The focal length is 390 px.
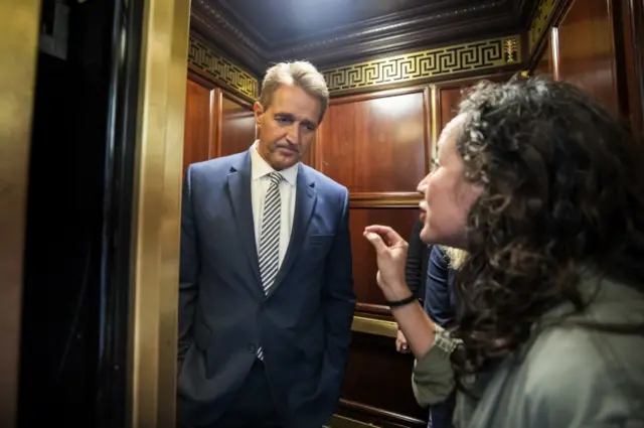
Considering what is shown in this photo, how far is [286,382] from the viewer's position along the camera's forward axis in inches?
38.7

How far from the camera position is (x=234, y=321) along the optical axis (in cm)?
95

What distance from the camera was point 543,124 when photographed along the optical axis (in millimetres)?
585

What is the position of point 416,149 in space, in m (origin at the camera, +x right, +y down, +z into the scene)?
(0.51, -0.35, 2.13)

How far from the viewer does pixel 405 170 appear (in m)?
2.16

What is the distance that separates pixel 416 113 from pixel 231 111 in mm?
1030

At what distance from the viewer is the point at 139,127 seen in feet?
1.05

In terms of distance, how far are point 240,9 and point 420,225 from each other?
4.56 feet

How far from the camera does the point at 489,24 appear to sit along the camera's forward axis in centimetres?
196

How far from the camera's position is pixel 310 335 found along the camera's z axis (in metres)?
1.04

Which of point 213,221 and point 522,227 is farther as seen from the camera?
point 213,221

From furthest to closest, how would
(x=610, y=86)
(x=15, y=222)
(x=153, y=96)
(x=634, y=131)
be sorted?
(x=610, y=86), (x=634, y=131), (x=153, y=96), (x=15, y=222)

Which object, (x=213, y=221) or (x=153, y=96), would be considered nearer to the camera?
(x=153, y=96)

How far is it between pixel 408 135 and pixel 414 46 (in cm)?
48

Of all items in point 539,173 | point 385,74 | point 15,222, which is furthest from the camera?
point 385,74

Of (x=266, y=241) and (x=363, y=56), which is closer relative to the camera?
(x=266, y=241)

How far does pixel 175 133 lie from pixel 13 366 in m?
0.21

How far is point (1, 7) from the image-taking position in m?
0.25

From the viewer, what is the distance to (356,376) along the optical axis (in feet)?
7.29

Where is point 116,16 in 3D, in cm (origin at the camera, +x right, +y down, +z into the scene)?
(-17, -16, 32)

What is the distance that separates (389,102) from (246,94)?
0.86 m

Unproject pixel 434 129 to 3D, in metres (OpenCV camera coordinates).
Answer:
(0.60, -0.45, 2.10)

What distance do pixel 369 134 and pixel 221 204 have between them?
142cm
